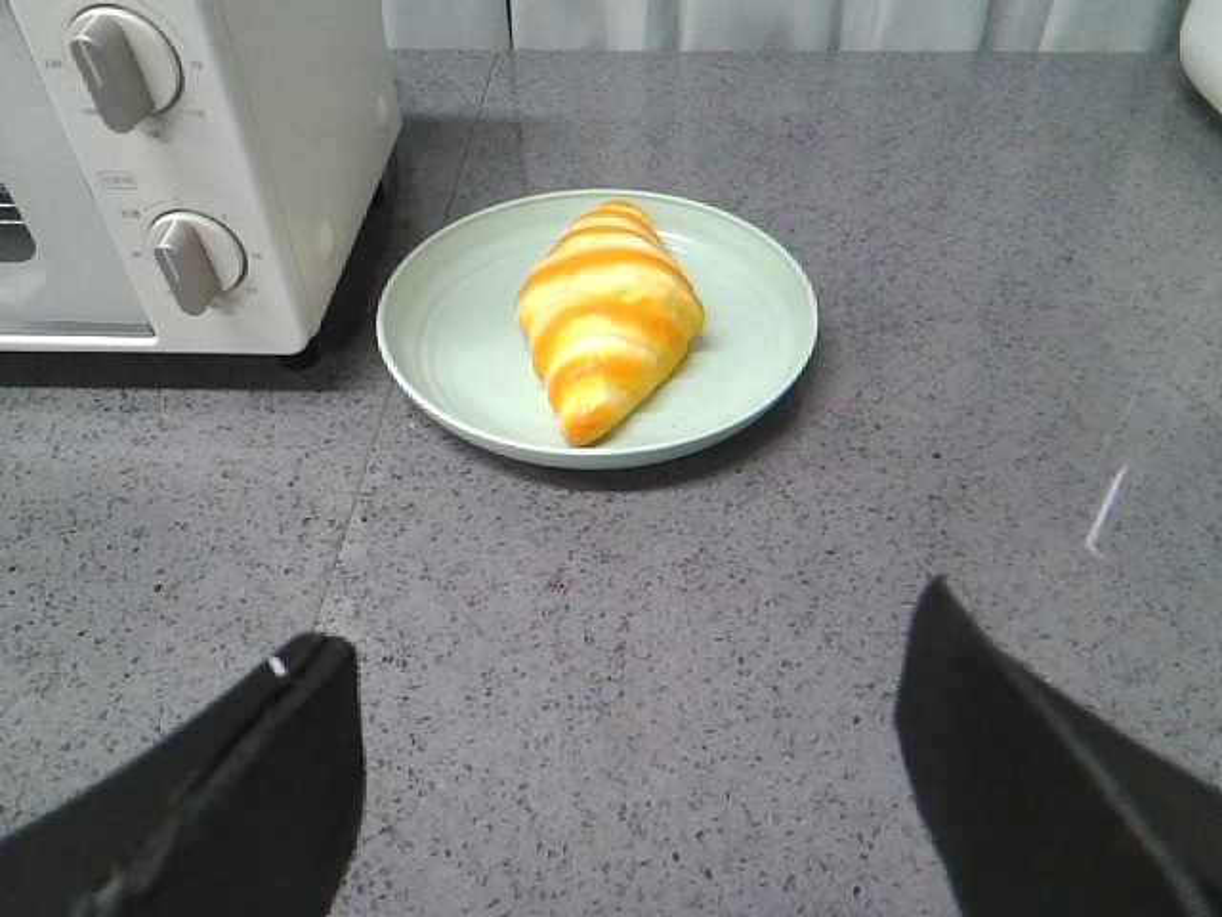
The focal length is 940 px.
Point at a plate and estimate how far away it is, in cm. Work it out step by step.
Position in the image: (451, 342)
Endpoints: (377, 329), (816, 329)
Size in the image = 816 - 377 = 439 px
Real size ≈ 19.2 cm
Depth = focal length × real size / size in the image = 940 × 19.2 / 439 = 41.1 cm
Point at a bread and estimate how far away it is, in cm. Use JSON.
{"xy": [608, 306], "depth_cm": 39.3}
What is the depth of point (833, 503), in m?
0.373
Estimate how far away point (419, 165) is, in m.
0.573
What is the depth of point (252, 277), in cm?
37.1
